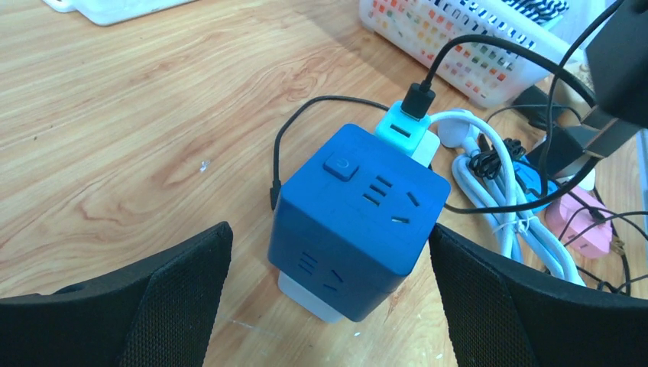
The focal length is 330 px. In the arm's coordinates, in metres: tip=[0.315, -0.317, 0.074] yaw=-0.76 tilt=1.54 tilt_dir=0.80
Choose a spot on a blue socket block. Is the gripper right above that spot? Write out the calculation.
Blue socket block: at (361, 202)
Going straight down, the gripper lands at: (328, 227)
Gap right in the picture: about 0.006 m
Gap up in the picture: about -0.002 m
Picture right, in the arm's axes = (cos(yaw), sin(yaw)) = (cos(-0.76), sin(-0.76)) = (0.725, -0.689)
Picture up, in the arm's axes = (-sin(yaw), cos(yaw)) = (0.689, 0.725)
Move = gap right * picture right + gap up * picture up = 0.006 * (0.725, -0.689) + (-0.002) * (0.689, 0.725) = (0.003, -0.006) m
Goal = tip + move = (0.315, -0.317) + (0.003, -0.006) = (0.318, -0.323) m
Distance to move = sqrt(0.003^2 + (-0.006)^2) = 0.007 m
Lined up (within 0.02 m)? 0.007 < 0.02, so yes
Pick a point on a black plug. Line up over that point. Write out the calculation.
Black plug: at (419, 97)
Going straight down, the gripper lands at: (328, 227)
Gap right in the picture: about 0.045 m
Gap up in the picture: about 0.079 m
Picture right, in the arm's axes = (cos(yaw), sin(yaw)) = (cos(-0.76), sin(-0.76)) = (0.725, -0.689)
Picture up, in the arm's axes = (-sin(yaw), cos(yaw)) = (0.689, 0.725)
Move = gap right * picture right + gap up * picture up = 0.045 * (0.725, -0.689) + 0.079 * (0.689, 0.725) = (0.087, 0.026) m
Goal = tip + move = (0.315, -0.317) + (0.087, 0.026) = (0.402, -0.291) m
Distance to move = sqrt(0.087^2 + 0.026^2) = 0.091 m
Already lined up (within 0.02 m)? 0.091 >= 0.02, so no
